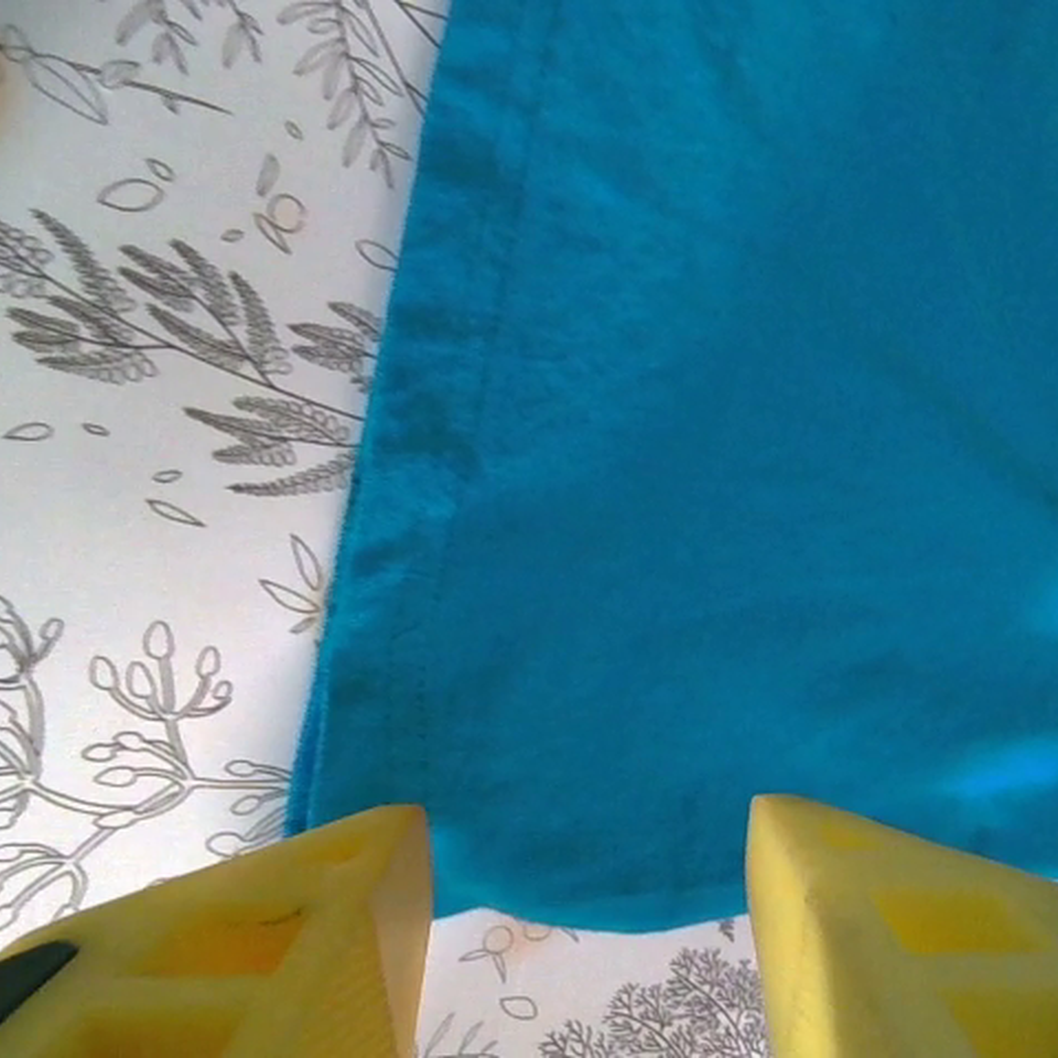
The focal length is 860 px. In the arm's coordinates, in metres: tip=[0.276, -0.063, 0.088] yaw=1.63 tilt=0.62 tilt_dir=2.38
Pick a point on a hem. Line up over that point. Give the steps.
Hem: pixel (567, 882)
Going straight down, the gripper lands at: (404, 701)
Gap right in the picture ≈ 0.033 m
Gap up in the picture ≈ -0.042 m
Picture right, in the arm's axes = (cos(yaw), sin(yaw)) = (cos(1.63), sin(1.63)) = (-0.059, 0.998)
Picture up, in the arm's axes = (-sin(yaw), cos(yaw)) = (-0.998, -0.059)
Move = gap right · picture right + gap up · picture up = 0.033 · (-0.059, 0.998) + (-0.042) · (-0.998, -0.059) = (0.040, 0.035) m
Goal = tip + move = (0.276, -0.063) + (0.040, 0.035) = (0.316, -0.028) m
Length of the move = √(0.040² + 0.035²) = 0.053 m
Lined up before the move (within 0.02 m)? 0.053 ≥ 0.02, so no
